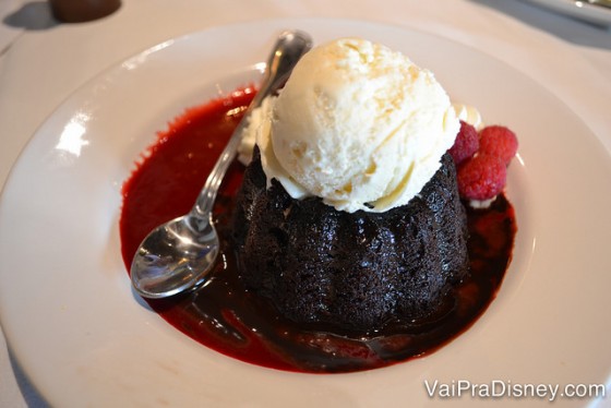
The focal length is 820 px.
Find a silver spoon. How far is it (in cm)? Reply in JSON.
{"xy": [195, 229], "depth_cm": 30.1}
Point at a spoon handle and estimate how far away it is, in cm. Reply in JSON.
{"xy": [267, 87], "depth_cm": 34.3}
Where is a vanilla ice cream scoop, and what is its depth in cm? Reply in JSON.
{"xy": [356, 128], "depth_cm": 24.8}
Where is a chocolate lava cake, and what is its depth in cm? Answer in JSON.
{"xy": [351, 252], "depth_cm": 27.2}
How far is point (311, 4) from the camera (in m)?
0.400
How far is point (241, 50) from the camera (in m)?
0.357
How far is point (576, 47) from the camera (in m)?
0.383
